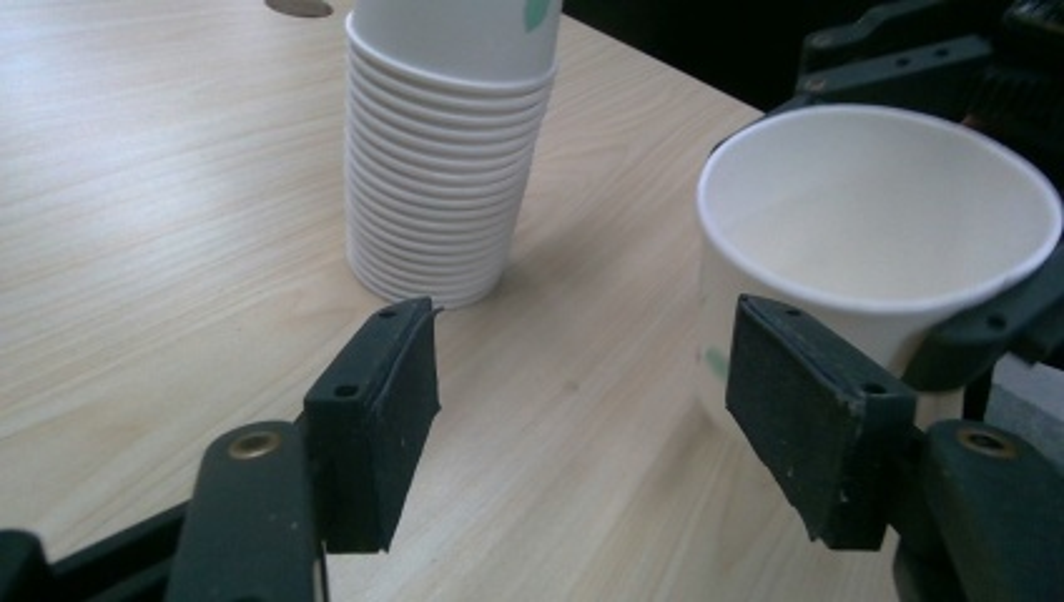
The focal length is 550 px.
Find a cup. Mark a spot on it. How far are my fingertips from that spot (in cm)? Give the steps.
Where the fingertips would meet: at (578, 337), depth ≈ 11.4 cm
Cup: at (877, 219), depth ≈ 15.3 cm
Ahead = object depth − fingertip depth = 15.3 − 11.4 = 3.9 cm
Right of the fingertips ≈ 8.8 cm
Down from the fingertips ≈ -3.1 cm
Distance = √(ahead² + right² + down²) = √(3.9² + 8.8² + (-3.1)²) = 10.1 cm
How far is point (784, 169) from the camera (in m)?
0.15
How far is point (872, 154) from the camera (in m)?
0.15
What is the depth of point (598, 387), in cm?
22.5
